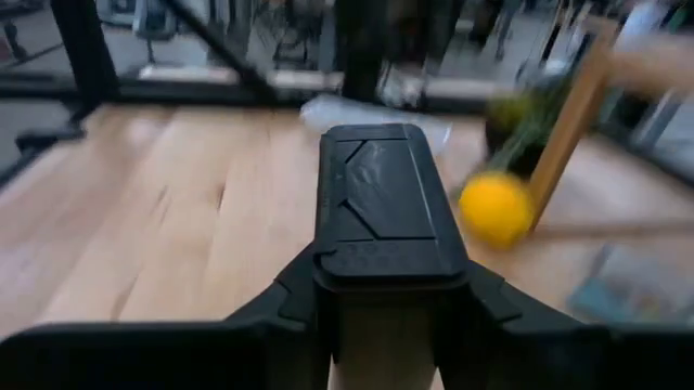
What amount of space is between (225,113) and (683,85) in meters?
0.452

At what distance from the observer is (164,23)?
7.541 ft

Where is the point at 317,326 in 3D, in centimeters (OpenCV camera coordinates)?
(-0.5, 2.6, 6.7)

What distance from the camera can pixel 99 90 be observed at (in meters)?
0.456

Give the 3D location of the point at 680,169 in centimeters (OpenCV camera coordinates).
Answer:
(41.5, -2.9, 43.0)

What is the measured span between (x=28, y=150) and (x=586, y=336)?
1.564 ft

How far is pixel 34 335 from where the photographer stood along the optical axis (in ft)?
0.114

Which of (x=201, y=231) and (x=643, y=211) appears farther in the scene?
(x=643, y=211)

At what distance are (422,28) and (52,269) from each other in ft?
1.030

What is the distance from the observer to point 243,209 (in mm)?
308

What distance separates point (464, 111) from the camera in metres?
0.552

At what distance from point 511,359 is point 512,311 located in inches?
0.40

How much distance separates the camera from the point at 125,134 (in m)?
0.401

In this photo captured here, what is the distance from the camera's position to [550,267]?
0.282 meters

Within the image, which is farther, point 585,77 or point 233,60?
point 233,60

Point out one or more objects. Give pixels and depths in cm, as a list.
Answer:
- black lid (386, 206): 8.1 cm

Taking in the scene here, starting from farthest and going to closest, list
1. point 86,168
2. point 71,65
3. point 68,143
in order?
point 71,65 > point 68,143 > point 86,168

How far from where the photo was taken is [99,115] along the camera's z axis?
436mm
